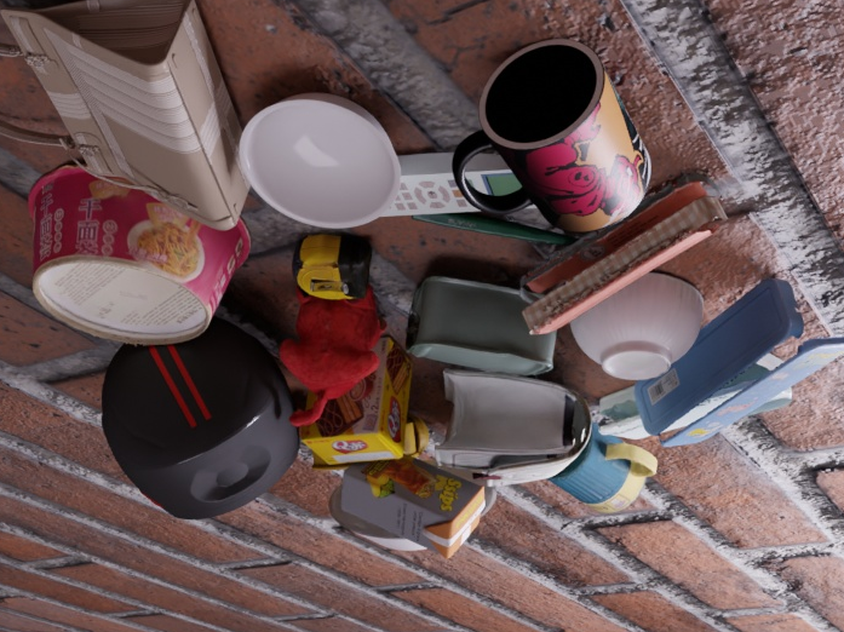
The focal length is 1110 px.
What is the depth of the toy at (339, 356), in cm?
98.1
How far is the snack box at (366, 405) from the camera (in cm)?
107.0
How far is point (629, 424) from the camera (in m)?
1.071
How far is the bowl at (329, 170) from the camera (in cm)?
76.0
